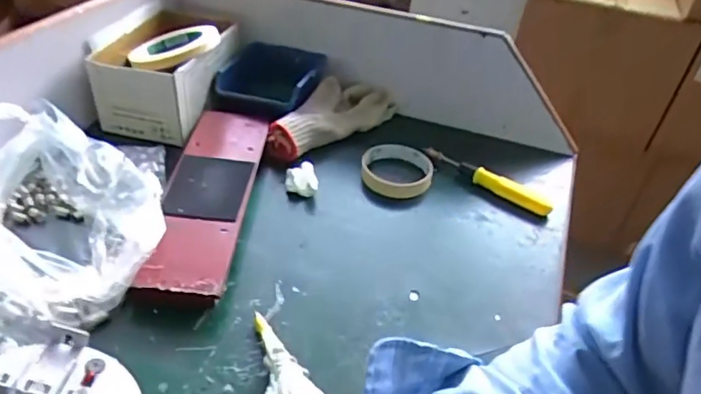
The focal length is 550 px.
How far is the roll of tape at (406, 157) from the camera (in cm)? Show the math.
Edges: (361, 171), (433, 171)
True span ≈ 8.6 cm
Span in pixels = 433 - 361 = 72 px
Distance = focal length * true span / span in pixels = 550 * 8.6 / 72 = 65.7 cm
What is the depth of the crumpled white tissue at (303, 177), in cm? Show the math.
Edges: (304, 160), (304, 197)
True span ≈ 4.1 cm
Span in pixels = 197 - 160 = 37 px
Distance = focal length * true span / span in pixels = 550 * 4.1 / 37 = 60.9 cm
